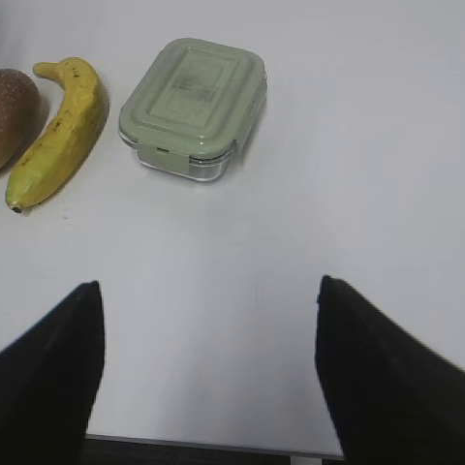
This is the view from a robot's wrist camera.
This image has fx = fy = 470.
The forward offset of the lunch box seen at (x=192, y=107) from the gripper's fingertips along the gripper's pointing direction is 31cm.
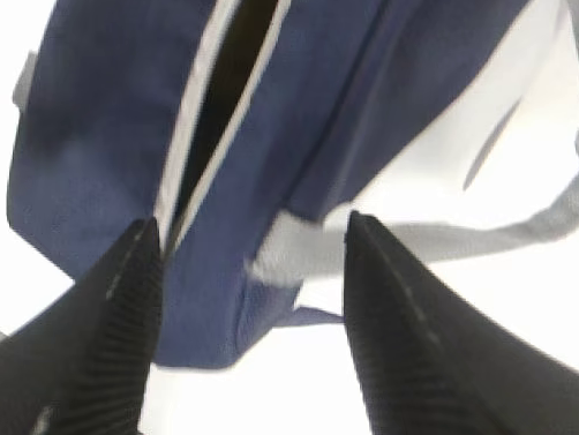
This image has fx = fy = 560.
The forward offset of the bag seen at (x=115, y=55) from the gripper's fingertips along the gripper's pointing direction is 6cm.
